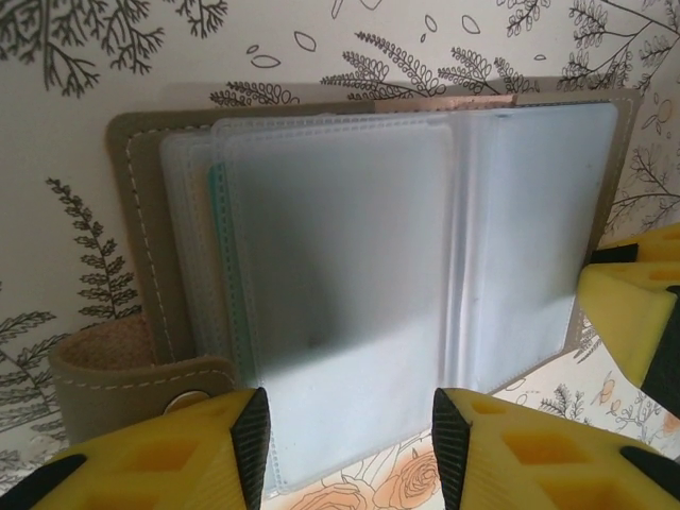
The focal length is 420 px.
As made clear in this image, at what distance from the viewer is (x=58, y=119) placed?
7.4cm

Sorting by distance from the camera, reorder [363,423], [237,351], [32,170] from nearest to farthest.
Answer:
[32,170] → [237,351] → [363,423]

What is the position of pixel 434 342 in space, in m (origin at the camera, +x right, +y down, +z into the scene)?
(0.028, 0.027, 0.127)

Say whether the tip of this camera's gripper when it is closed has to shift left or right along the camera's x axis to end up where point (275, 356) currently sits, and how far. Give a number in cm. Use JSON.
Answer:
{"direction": "left", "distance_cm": 1.8}

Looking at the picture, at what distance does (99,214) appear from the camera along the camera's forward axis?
81 millimetres

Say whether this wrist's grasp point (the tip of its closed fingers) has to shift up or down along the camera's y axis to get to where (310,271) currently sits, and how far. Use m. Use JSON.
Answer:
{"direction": "up", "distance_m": 0.031}

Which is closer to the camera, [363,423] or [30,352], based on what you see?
[30,352]

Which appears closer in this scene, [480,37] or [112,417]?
[112,417]

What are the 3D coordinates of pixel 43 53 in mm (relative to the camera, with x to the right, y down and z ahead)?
(-52, -35, 70)

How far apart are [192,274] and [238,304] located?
1.2 cm

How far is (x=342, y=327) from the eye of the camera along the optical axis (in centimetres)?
10.7

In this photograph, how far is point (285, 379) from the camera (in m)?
0.103

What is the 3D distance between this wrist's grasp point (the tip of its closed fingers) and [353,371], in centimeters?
1.9

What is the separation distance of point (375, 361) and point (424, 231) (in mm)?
39

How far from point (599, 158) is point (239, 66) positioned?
128mm

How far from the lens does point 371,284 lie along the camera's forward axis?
0.350 ft

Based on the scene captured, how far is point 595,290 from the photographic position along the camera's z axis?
0.143 meters

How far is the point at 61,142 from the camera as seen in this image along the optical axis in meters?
0.075

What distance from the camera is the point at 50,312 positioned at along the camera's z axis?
82mm

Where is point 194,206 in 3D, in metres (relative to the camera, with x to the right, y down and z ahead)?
(-0.030, -0.010, 0.083)

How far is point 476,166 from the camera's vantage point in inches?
4.49

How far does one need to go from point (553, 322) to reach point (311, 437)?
10.5 centimetres

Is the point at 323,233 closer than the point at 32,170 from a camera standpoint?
No

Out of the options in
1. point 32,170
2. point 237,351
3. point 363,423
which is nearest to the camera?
point 32,170

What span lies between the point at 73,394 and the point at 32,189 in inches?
1.53

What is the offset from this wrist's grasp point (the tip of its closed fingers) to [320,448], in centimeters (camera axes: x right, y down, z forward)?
(-0.8, 2.1, 2.4)

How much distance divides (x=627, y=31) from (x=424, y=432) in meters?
0.155
